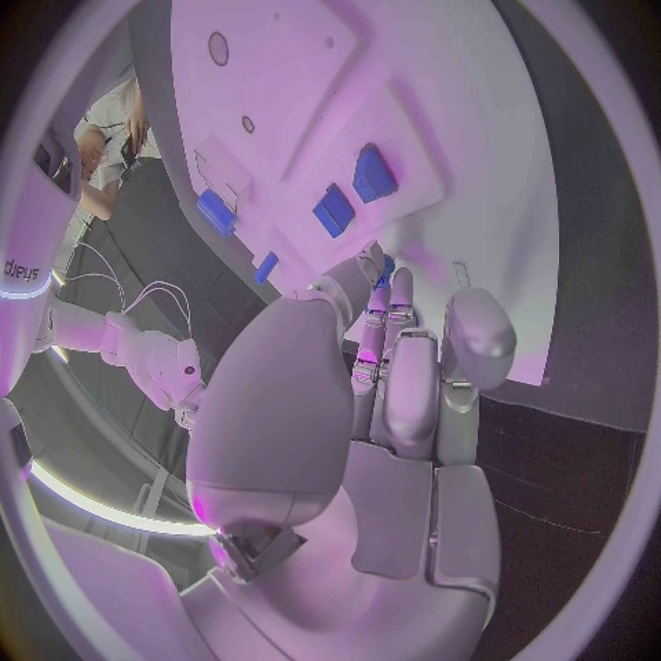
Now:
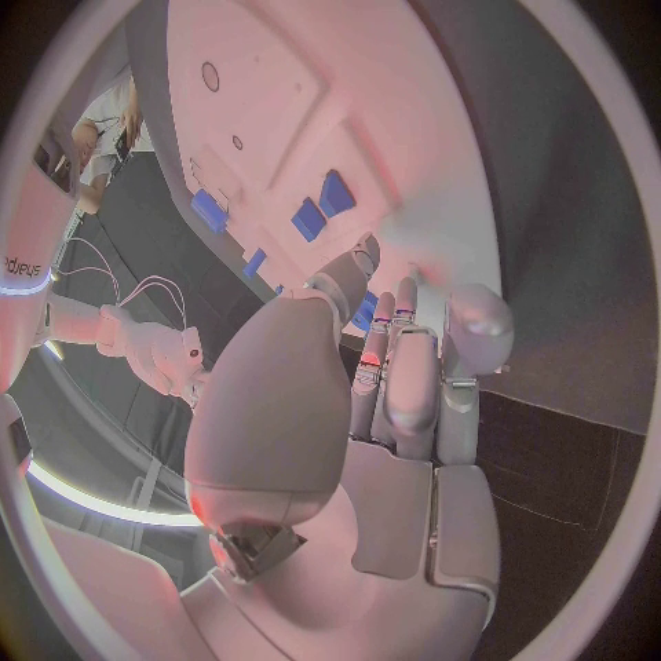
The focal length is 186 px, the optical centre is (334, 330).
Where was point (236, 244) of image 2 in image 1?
[244, 249]
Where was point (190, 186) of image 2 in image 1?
[196, 186]
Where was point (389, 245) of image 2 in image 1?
[430, 239]
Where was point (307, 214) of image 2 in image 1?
[333, 204]
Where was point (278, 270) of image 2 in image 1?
[292, 275]
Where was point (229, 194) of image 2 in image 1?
[237, 190]
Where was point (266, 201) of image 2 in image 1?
[280, 195]
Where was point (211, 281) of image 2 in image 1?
[219, 289]
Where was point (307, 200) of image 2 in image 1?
[333, 187]
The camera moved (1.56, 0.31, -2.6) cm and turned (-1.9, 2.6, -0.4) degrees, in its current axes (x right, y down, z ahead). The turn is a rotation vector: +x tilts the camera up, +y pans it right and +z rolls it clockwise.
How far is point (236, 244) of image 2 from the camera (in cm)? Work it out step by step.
In image 1: (244, 249)
Lens distortion: too large to triangulate
Estimated depth: about 38.6 cm
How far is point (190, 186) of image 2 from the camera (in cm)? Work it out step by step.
In image 1: (196, 186)
Lens distortion: too large to triangulate
Estimated depth: about 25.8 cm
